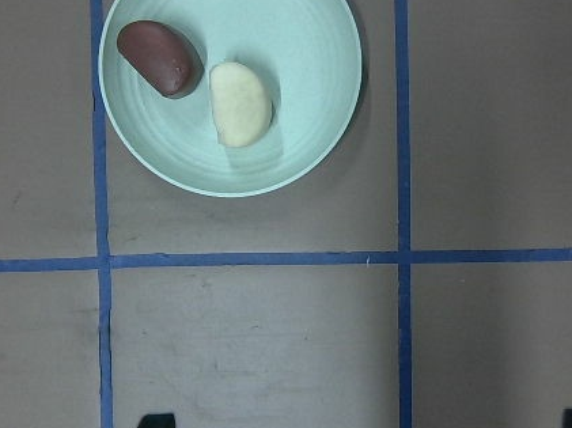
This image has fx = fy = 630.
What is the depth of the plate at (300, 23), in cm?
48.2
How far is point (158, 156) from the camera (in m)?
0.493
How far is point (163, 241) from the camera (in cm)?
50.8
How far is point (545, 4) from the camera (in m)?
0.492
